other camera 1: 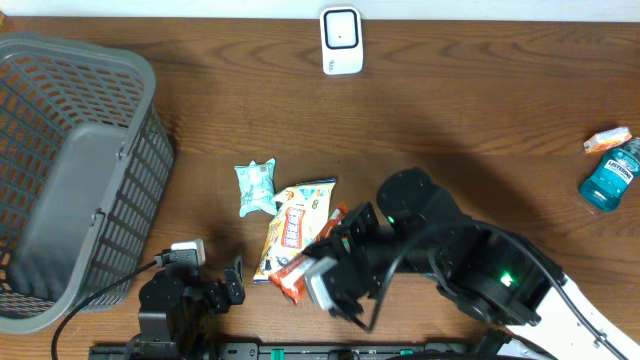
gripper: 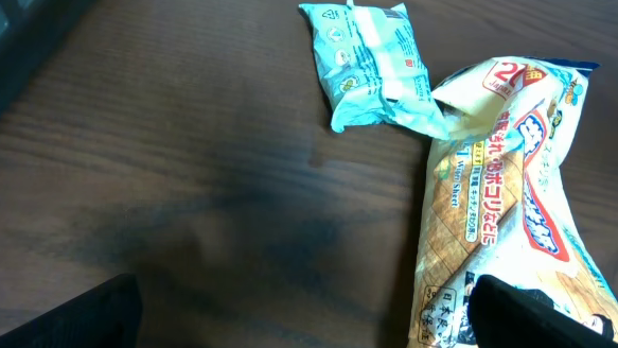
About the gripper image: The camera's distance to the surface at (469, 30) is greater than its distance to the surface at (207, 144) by 9.8 cm.
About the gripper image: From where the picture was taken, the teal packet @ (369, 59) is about 21.8 cm away.
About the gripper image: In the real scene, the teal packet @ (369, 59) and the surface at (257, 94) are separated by 7.5 cm, point to point.
